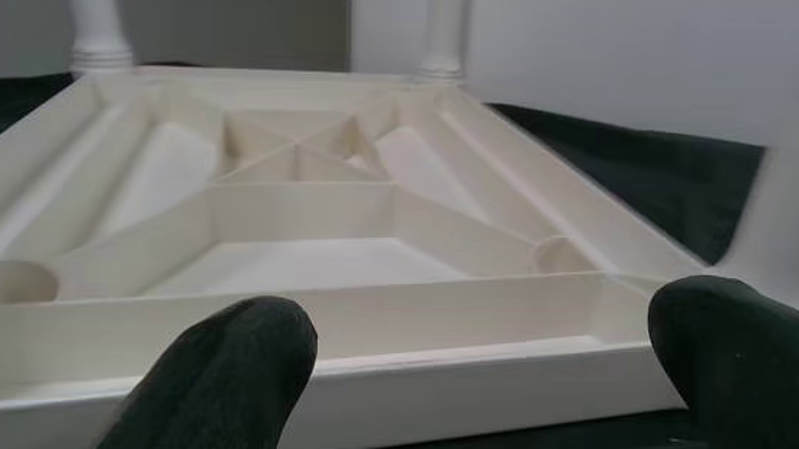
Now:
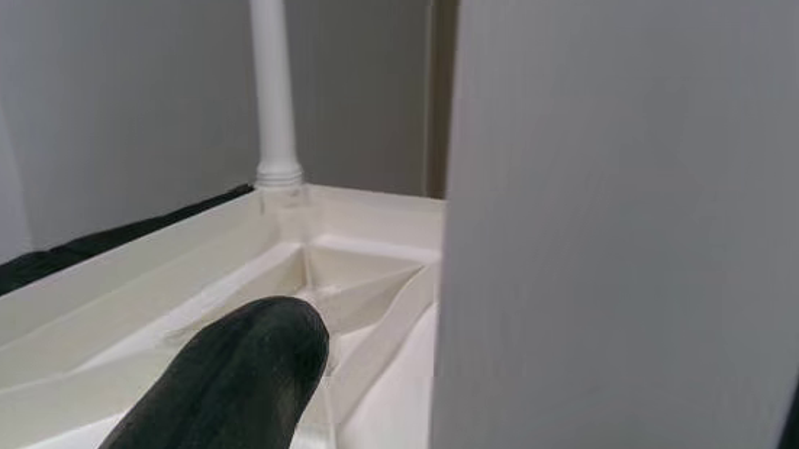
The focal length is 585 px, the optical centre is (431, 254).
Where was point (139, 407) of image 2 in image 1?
on the gripper
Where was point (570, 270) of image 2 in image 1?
out of view
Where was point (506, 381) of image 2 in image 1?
out of view
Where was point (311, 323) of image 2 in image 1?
on the gripper
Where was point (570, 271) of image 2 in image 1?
out of view
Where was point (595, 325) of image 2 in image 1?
out of view
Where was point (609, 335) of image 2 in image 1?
out of view
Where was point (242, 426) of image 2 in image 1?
on the gripper
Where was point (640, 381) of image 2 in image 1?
out of view
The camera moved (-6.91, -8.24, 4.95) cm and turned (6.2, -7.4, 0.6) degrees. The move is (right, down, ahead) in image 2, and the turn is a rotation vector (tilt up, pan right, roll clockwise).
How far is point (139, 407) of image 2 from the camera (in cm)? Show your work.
In image 1: it moves with the camera, so can't triangulate
Depth by eye ≈ 6.5 cm
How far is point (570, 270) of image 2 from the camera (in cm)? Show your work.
In image 1: out of view, so can't triangulate
Depth by eye ≈ 5.9 cm
